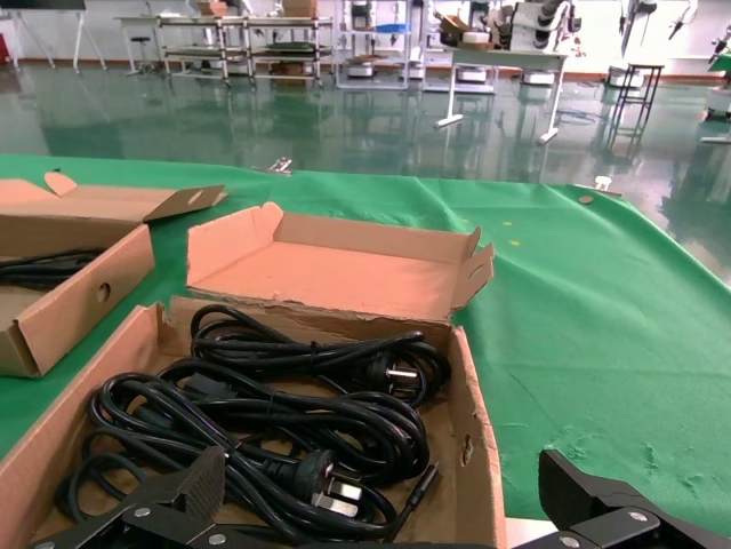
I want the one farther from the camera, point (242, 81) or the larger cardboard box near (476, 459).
Point (242, 81), by depth.

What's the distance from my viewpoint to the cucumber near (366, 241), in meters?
This image doesn't seem to have a cucumber in it.

